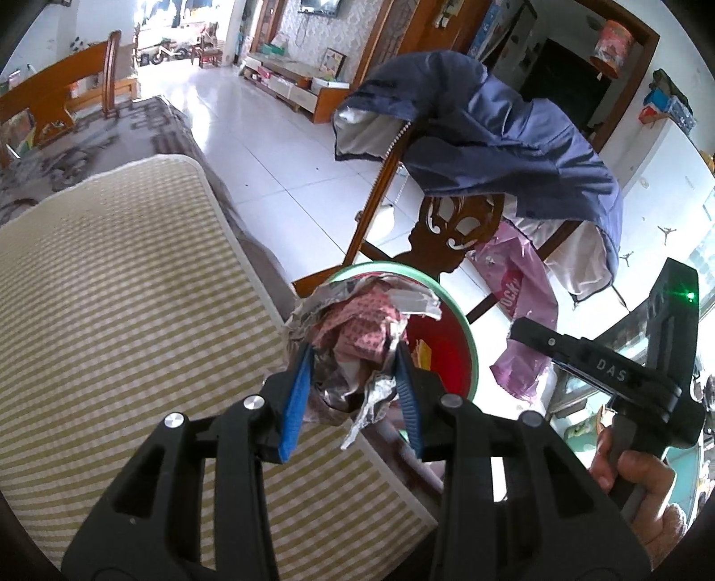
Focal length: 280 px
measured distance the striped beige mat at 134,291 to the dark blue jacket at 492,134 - 20 inches.
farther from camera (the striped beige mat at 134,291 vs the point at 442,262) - The point at 442,262.
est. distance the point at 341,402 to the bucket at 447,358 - 13 inches.
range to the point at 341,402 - 4 inches.
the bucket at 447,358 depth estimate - 16 inches.
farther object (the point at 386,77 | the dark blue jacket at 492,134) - The point at 386,77.
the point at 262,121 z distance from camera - 80 inches.
